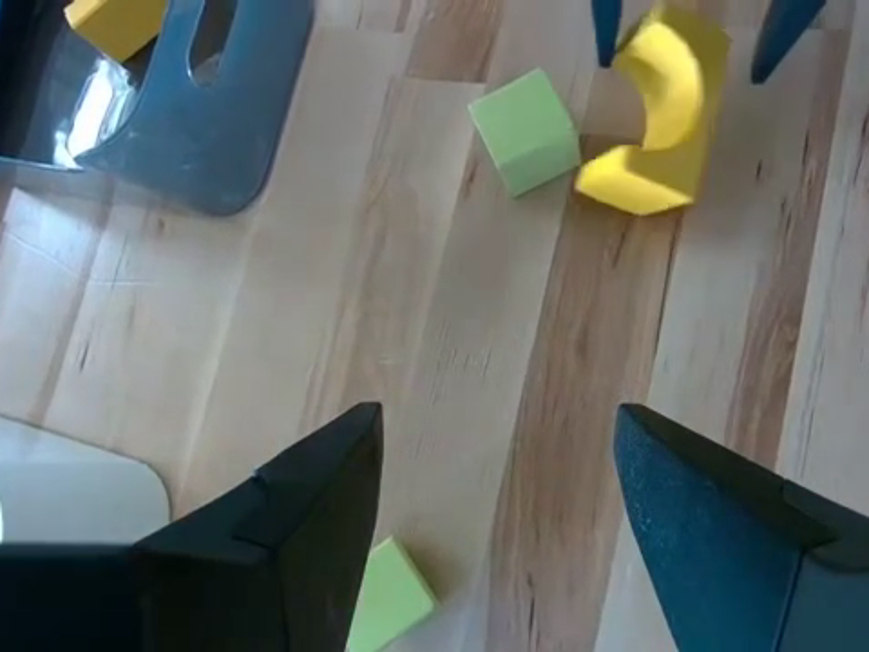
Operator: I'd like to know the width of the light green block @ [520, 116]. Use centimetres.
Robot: 3.0
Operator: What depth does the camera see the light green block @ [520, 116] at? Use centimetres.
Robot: 21.0
